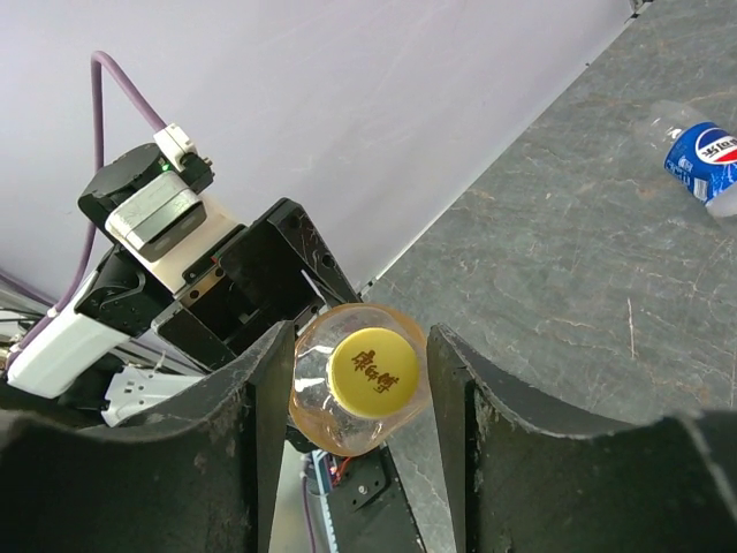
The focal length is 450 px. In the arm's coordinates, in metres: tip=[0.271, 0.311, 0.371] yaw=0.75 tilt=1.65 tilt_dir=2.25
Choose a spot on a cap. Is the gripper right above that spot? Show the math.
Cap: at (374, 363)
Going straight down, the gripper lands at: (373, 340)
Error right in the image ≈ -0.003 m
Error up in the image ≈ -0.007 m
Image right, in the arm's axes = (cos(yaw), sin(yaw)) = (cos(0.75), sin(0.75)) = (0.732, 0.682)
Image up, in the arm's axes = (-sin(yaw), cos(yaw)) = (-0.682, 0.732)
Move = error right × image right + error up × image up = -0.003 × (0.732, 0.682) + (-0.007) × (-0.682, 0.732) = (0.003, -0.007) m
Goal = tip + move = (0.271, 0.311) + (0.003, -0.007) = (0.274, 0.304) m
Length of the move = √(0.003² + (-0.007)²) = 0.008 m
Lined up (within 0.02 m)? 0.008 < 0.02, so yes
